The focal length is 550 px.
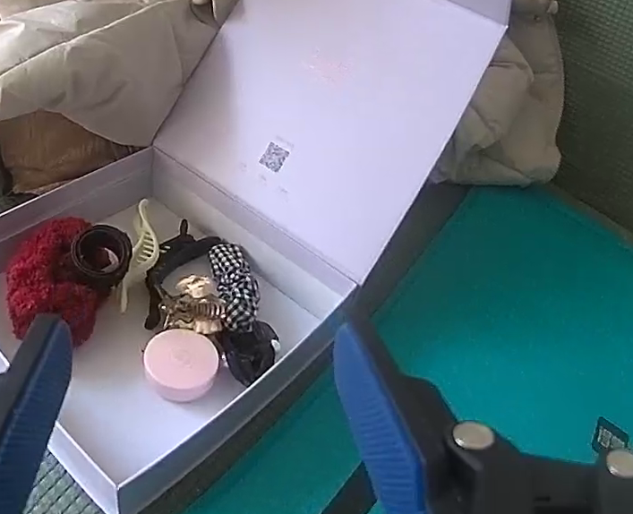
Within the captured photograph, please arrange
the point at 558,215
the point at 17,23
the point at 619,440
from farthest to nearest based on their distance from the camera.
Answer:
the point at 558,215 → the point at 619,440 → the point at 17,23

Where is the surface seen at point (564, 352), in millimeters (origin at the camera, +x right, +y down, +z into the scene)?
(234, 93, 475)

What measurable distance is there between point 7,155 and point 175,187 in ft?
0.563

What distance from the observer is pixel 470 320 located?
48.0cm

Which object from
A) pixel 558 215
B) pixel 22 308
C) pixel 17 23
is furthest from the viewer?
pixel 558 215

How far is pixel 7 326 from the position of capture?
0.358 meters

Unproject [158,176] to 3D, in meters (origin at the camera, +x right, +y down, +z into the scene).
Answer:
(-0.143, -0.072, 0.479)

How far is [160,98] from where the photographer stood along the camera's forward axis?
1.439 feet

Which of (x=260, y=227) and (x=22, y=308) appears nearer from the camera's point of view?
(x=22, y=308)

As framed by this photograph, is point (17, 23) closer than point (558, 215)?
Yes

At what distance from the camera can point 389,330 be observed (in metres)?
0.451

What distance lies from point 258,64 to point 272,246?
0.501 feet

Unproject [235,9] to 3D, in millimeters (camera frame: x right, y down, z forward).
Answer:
(-67, -221, 453)

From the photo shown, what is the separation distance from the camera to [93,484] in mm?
277

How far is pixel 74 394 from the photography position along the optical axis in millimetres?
340

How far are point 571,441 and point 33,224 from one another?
473 millimetres

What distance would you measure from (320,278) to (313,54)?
180mm

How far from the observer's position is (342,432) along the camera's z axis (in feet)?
1.227

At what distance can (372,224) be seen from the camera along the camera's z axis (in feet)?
1.319

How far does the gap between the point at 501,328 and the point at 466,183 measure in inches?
8.20

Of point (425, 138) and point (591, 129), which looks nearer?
point (425, 138)

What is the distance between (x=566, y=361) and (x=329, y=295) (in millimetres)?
238

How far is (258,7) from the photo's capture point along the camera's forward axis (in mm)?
447
